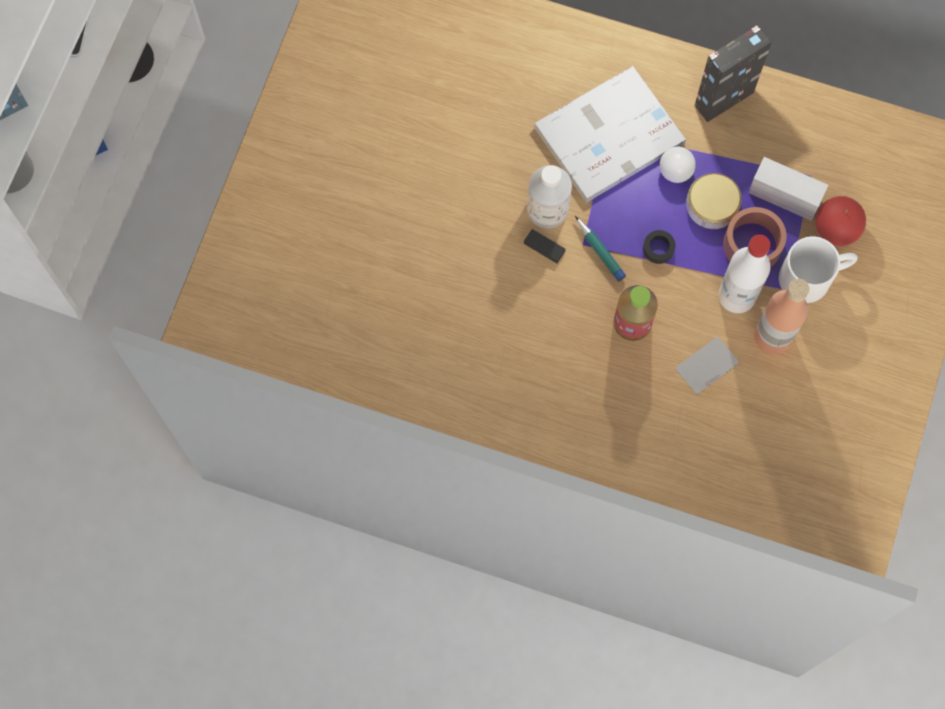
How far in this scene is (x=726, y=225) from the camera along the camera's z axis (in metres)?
2.816

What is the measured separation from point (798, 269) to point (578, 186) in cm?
37.4

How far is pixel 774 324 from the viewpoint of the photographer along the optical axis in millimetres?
2644

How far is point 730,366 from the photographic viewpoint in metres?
2.757

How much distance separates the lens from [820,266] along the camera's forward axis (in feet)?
9.181

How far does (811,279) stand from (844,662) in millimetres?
884

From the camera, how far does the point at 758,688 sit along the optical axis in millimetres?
3299

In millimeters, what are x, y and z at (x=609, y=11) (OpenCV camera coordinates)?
(259, -650, 3350)

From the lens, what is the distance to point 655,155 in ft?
9.311

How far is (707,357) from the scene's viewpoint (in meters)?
2.762

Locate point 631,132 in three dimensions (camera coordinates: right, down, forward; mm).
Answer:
(257, -357, 2849)

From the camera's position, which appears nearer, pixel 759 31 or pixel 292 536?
pixel 759 31

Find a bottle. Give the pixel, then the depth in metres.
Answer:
(635, 313), 2.670 metres

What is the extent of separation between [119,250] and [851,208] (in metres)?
1.524

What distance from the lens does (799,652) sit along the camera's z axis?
3.060m

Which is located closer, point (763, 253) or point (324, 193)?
point (763, 253)

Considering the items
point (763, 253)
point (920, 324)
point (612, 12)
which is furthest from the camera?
point (612, 12)

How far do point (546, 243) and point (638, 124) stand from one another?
25.2 centimetres
